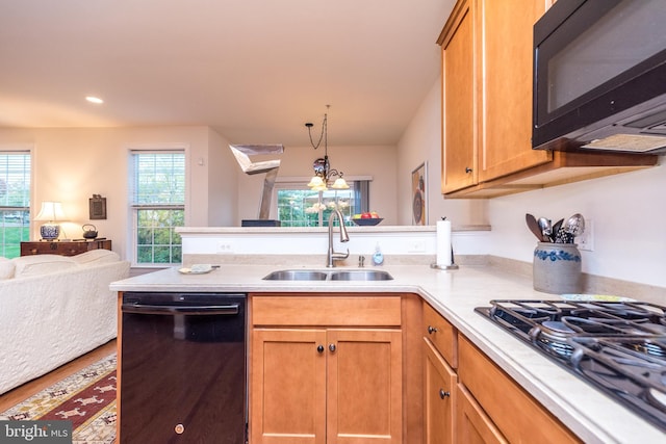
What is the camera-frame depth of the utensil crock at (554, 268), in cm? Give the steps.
Edges: (556, 243), (556, 294)
Actual span parallel to the image plane ≈ 19.5 cm
Span in the image = 294 − 243 = 51 px
Focal length ≈ 300 px
Depth = focal length × actual span ÷ span in the image = 300 × 19.5 ÷ 51 = 114.7 cm
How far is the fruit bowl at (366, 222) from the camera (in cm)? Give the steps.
Edges: (352, 219), (383, 219)
Actual span parallel to the image plane ≈ 23.3 cm
Span in the image = 383 − 352 = 31 px
Depth = focal length × actual span ÷ span in the image = 300 × 23.3 ÷ 31 = 225.5 cm
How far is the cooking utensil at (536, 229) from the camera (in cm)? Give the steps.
Edges: (529, 213), (541, 242)
Actual span parallel to the image plane ≈ 13.3 cm
Span in the image = √((541 − 529)² + (242 − 213)²) = 31 px
Depth = focal length × actual span ÷ span in the image = 300 × 13.3 ÷ 31 = 128.7 cm
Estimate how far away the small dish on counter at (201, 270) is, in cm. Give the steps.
Edges: (180, 268), (219, 268)
Actual span parallel to the image plane ≈ 22.5 cm
Span in the image = 219 − 180 = 39 px
Depth = focal length × actual span ÷ span in the image = 300 × 22.5 ÷ 39 = 173.1 cm
